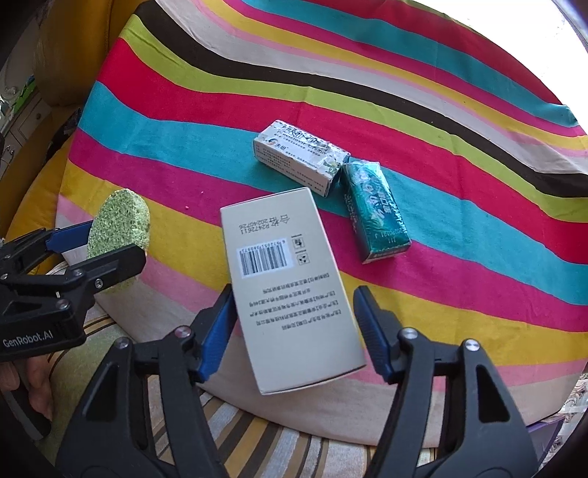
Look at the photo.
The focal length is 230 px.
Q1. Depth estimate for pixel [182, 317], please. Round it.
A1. approximately 14cm

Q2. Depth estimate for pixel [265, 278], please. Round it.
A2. approximately 10cm

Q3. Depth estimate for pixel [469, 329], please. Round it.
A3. approximately 13cm

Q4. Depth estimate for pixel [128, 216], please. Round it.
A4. approximately 12cm

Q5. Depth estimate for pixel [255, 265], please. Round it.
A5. approximately 10cm

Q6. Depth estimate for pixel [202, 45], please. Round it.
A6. approximately 25cm

